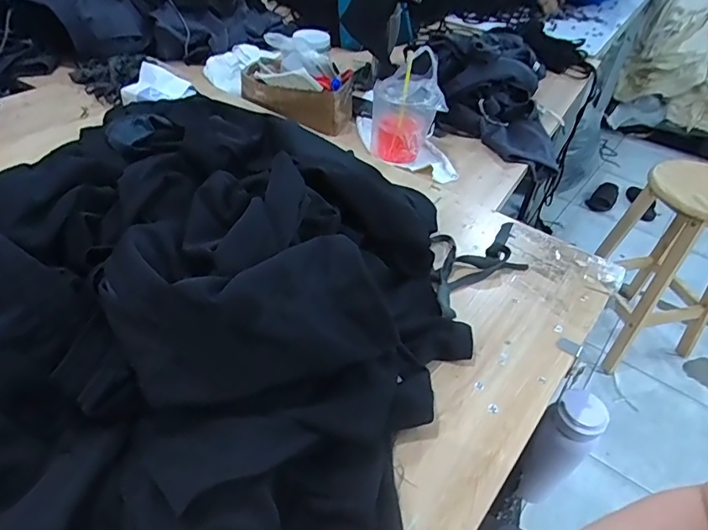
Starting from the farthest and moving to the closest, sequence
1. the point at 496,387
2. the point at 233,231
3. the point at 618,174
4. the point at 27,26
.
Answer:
the point at 618,174 > the point at 27,26 > the point at 496,387 > the point at 233,231

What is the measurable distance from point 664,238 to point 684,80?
1.073 m

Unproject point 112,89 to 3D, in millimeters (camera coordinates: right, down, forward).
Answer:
(-507, -369, 1041)

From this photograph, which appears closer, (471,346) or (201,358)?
(201,358)

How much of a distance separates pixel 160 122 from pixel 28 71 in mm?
795

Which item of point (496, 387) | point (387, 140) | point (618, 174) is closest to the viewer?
point (496, 387)

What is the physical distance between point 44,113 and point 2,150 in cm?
15.7

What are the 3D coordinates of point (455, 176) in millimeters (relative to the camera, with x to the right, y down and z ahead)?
(200, -174, 974)

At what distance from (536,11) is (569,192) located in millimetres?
851

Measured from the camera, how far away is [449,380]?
0.584 m

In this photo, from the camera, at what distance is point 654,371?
59.96 inches

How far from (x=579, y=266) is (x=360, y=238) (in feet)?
1.133

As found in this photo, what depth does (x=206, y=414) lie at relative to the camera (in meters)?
0.423

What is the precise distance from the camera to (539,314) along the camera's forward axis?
0.665 meters

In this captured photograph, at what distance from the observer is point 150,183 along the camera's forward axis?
556 millimetres

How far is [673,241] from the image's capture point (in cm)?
142.5

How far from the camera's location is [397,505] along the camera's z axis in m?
0.458

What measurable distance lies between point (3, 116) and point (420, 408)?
3.135 ft

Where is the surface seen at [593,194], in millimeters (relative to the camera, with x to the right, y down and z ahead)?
(1073, -318, 2222)

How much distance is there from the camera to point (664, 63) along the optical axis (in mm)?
2054

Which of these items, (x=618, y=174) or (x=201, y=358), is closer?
(x=201, y=358)

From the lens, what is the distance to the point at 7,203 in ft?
1.512

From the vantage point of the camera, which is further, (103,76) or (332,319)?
(103,76)
